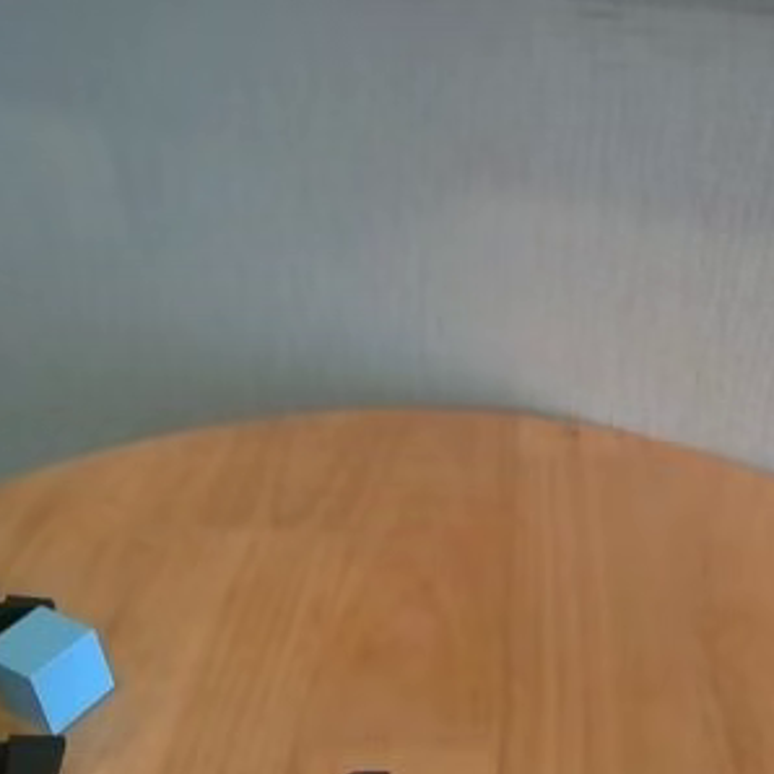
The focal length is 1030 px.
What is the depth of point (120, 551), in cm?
46.8
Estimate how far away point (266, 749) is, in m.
0.37
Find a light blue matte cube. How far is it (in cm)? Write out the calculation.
Location: (48, 668)
Edge pixels: (19, 623), (81, 713)
Size in pixels = √((81 - 19)² + (713 - 623)²) = 109 px
Real size ≈ 4.0 cm
Distance from the camera = focal length × real size / size in pixels = 1030 × 4.0 / 109 = 37.8 cm
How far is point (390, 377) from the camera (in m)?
0.62
